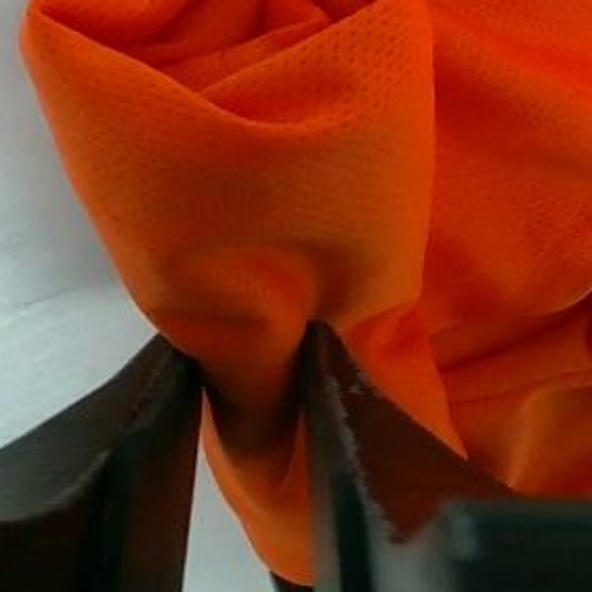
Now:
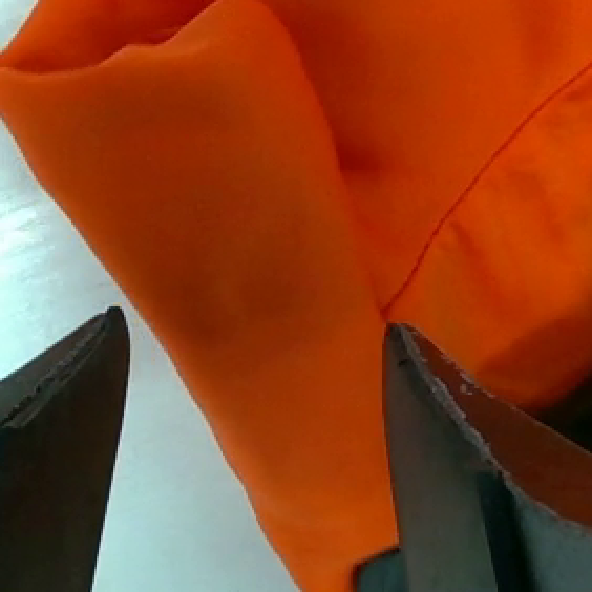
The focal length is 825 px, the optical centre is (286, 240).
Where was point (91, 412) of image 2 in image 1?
on the gripper
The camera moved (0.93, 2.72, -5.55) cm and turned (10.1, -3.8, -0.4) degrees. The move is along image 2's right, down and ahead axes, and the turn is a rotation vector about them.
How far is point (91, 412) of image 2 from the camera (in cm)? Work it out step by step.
In image 1: it moves with the camera, so can't triangulate
Depth by eye ≈ 12.2 cm
